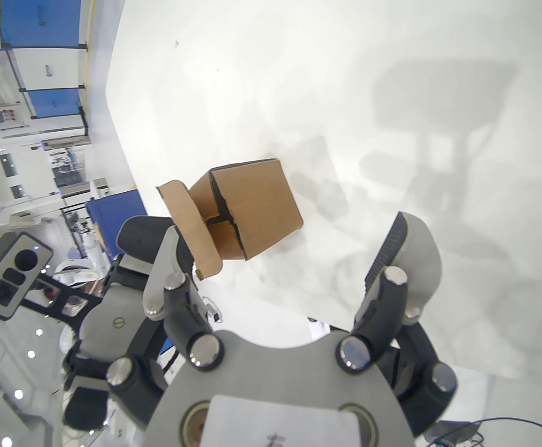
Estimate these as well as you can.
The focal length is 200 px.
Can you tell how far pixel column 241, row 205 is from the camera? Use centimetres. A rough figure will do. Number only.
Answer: 17
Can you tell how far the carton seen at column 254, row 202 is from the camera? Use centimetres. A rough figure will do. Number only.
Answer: 18
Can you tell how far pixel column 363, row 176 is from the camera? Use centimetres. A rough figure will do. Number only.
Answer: 17
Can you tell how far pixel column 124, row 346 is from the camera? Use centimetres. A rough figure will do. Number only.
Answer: 15
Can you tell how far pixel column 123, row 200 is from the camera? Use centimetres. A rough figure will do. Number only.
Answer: 114
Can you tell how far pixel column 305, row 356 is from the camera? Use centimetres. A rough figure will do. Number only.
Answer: 6
